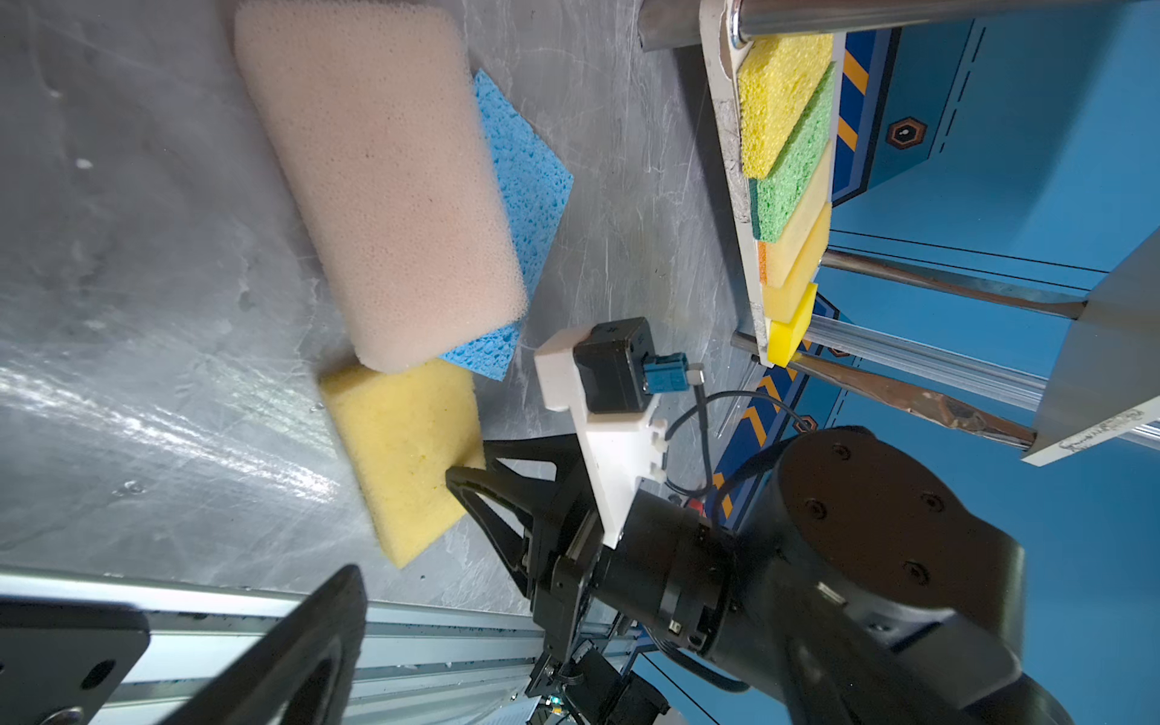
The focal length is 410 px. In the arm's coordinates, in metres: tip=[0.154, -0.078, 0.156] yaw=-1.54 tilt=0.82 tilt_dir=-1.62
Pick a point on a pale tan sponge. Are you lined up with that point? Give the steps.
Pale tan sponge: pixel (356, 77)
Spot straight below the gripper: (315, 356)
Gap right in the picture ~ 0.030 m
Gap up in the picture ~ 0.098 m
Picture right, in the arm's axes = (cos(yaw), sin(yaw)) = (cos(-1.54), sin(-1.54)) = (0.031, -1.000)
Picture up, in the arm's axes = (-sin(yaw), cos(yaw)) = (1.000, 0.031)
Move = gap right * picture right + gap up * picture up = 0.030 * (0.031, -1.000) + 0.098 * (1.000, 0.031) = (0.099, -0.027) m
Target = tip + move = (0.154, -0.078) + (0.099, -0.027) = (0.253, -0.105) m
Distance to move = sqrt(0.099**2 + (-0.027)**2) = 0.103 m
Lined up (within 0.02 m)? 0.103 >= 0.02, so no
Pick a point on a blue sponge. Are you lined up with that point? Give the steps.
Blue sponge: pixel (533, 177)
Spot straight below the gripper: (315, 356)
Gap right in the picture ~ 0.121 m
Gap up in the picture ~ 0.059 m
Picture right, in the arm's axes = (cos(yaw), sin(yaw)) = (cos(-1.54), sin(-1.54)) = (0.031, -1.000)
Picture up, in the arm's axes = (-sin(yaw), cos(yaw)) = (1.000, 0.031)
Move = gap right * picture right + gap up * picture up = 0.121 * (0.031, -1.000) + 0.059 * (1.000, 0.031) = (0.063, -0.119) m
Target = tip + move = (0.154, -0.078) + (0.063, -0.119) = (0.217, -0.197) m
Distance to move = sqrt(0.063**2 + (-0.119)**2) = 0.135 m
Lined up (within 0.02 m)? 0.135 >= 0.02, so no
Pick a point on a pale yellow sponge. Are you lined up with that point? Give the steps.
Pale yellow sponge: pixel (787, 61)
Spot straight below the gripper: (315, 356)
Gap right in the picture ~ 0.279 m
Gap up in the picture ~ 0.112 m
Picture right, in the arm's axes = (cos(yaw), sin(yaw)) = (cos(-1.54), sin(-1.54)) = (0.031, -1.000)
Picture up, in the arm's axes = (-sin(yaw), cos(yaw)) = (1.000, 0.031)
Move = gap right * picture right + gap up * picture up = 0.279 * (0.031, -1.000) + 0.112 * (1.000, 0.031) = (0.121, -0.276) m
Target = tip + move = (0.154, -0.078) + (0.121, -0.276) = (0.275, -0.354) m
Distance to move = sqrt(0.121**2 + (-0.276)**2) = 0.301 m
Lined up (within 0.02 m)? 0.301 >= 0.02, so no
